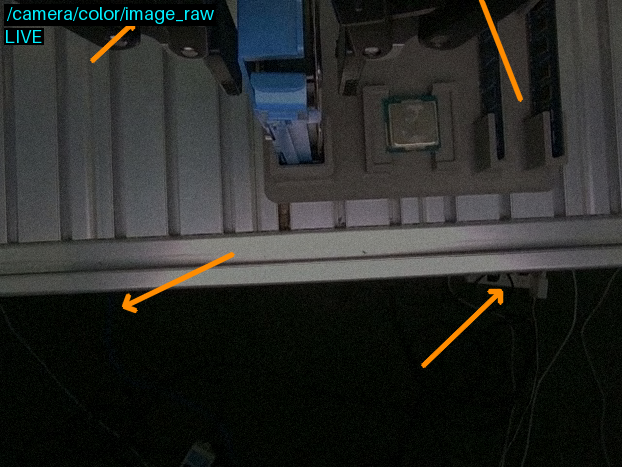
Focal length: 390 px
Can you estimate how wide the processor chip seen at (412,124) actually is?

3.7 cm

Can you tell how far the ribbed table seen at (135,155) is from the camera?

27.9 cm

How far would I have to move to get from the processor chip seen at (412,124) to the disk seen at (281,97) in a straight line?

15.8 cm

